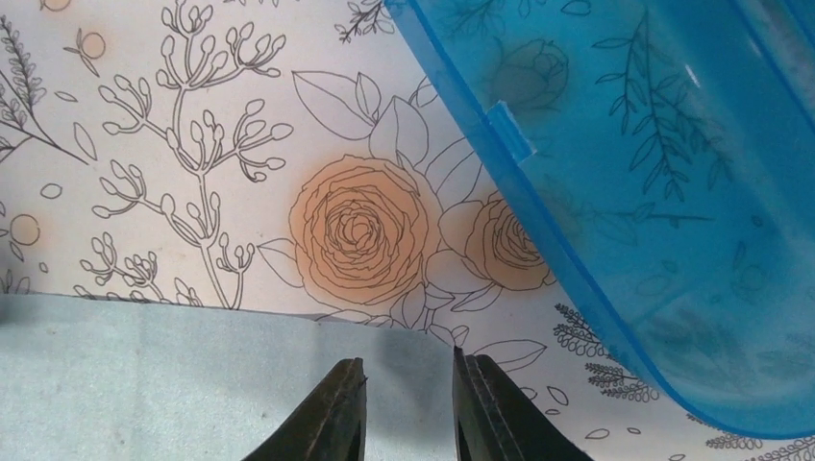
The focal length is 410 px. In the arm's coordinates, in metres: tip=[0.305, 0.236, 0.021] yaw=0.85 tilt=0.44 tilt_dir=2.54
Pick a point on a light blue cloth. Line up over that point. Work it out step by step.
Light blue cloth: at (139, 381)
Going straight down, the gripper lands at: (421, 363)
Offset right in the picture: about -0.079 m
Offset up in the picture: about -0.007 m
Picture right, in the arm's axes = (cos(yaw), sin(yaw)) = (cos(0.85), sin(0.85)) = (0.660, 0.751)
Picture up, in the arm's axes = (-sin(yaw), cos(yaw)) = (-0.751, 0.660)
Move = offset right * picture right + offset up * picture up = -0.079 * (0.660, 0.751) + (-0.007) * (-0.751, 0.660) = (-0.047, -0.064) m
New position = tip + move = (0.305, 0.236) + (-0.047, -0.064) = (0.258, 0.172) m
Distance to move = sqrt((-0.047)^2 + (-0.064)^2) = 0.079 m
Lined up to begin with (within 0.02 m)? 0.079 >= 0.02, so no
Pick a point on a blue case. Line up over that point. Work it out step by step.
Blue case: at (629, 105)
Going straight down, the gripper lands at: (421, 363)
Offset right in the picture: about 0.052 m
Offset up in the picture: about 0.065 m
Picture right, in the arm's axes = (cos(yaw), sin(yaw)) = (cos(0.85), sin(0.85)) = (0.660, 0.751)
Picture up, in the arm's axes = (-sin(yaw), cos(yaw)) = (-0.751, 0.660)
Move = offset right * picture right + offset up * picture up = 0.052 * (0.660, 0.751) + 0.065 * (-0.751, 0.660) = (-0.014, 0.082) m
New position = tip + move = (0.305, 0.236) + (-0.014, 0.082) = (0.291, 0.318) m
Distance to move = sqrt((-0.014)^2 + 0.082^2) = 0.083 m
Lined up to begin with (within 0.02 m)? 0.083 >= 0.02, so no
